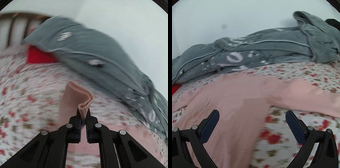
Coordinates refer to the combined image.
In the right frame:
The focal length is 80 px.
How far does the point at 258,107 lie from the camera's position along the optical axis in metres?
0.200

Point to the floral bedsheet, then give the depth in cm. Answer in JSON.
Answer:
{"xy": [296, 72], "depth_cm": 31.7}

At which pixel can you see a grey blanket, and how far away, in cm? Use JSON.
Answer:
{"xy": [263, 50], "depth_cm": 40.6}

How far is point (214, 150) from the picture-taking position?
4.31 inches

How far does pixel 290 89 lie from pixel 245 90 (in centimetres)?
15.2

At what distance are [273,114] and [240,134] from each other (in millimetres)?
85

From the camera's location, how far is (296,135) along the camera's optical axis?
69 millimetres

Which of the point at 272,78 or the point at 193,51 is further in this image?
the point at 193,51

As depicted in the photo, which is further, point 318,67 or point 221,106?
point 318,67

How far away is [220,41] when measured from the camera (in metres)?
0.451

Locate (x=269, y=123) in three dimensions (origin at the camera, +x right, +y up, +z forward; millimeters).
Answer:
(30, -82, 149)

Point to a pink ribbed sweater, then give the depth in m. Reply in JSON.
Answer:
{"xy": [230, 103], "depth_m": 0.232}

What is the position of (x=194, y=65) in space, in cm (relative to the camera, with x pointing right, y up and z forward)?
(-46.1, 14.7, 46.5)

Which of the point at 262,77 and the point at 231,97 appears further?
the point at 262,77

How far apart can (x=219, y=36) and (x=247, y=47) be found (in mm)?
495

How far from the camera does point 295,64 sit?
0.373 m

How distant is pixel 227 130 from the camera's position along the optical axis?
153 mm

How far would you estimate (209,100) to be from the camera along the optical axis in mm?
279

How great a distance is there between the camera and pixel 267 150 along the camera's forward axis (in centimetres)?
10.2

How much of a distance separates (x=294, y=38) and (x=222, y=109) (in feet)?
1.551
